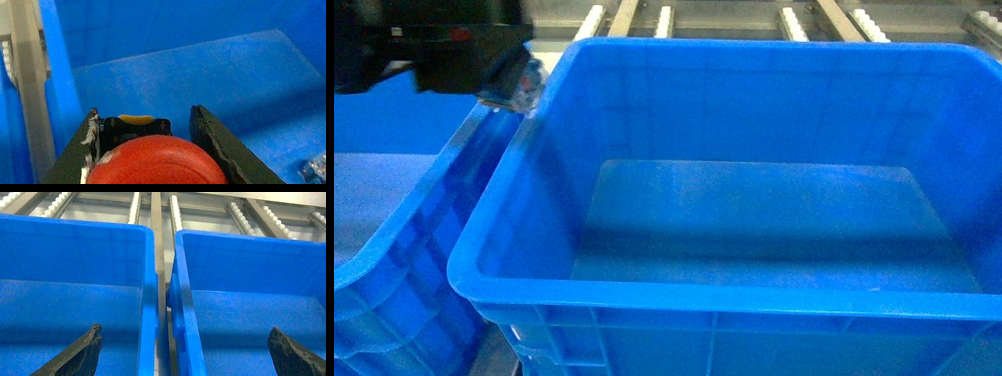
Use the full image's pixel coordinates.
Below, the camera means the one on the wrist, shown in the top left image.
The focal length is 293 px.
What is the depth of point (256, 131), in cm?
39.9
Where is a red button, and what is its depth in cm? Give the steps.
Pixel: (158, 178)
Edge pixels: (88, 176), (224, 176)
Size in the image = 224 - 88 = 136 px
True size ≈ 3.3 cm
Distance from the camera = focal length * true size / size in the image = 293 * 3.3 / 136 = 7.1 cm
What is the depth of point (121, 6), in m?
0.34
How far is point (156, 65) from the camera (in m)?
0.43
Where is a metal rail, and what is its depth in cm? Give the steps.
Pixel: (21, 45)
Edge pixels: (11, 28), (36, 24)
Size in the image = sqrt((36 - 11)^2 + (28 - 24)^2) = 25 px
True size ≈ 3.6 cm
Distance from the camera = focal length * true size / size in the image = 293 * 3.6 / 25 = 42.2 cm
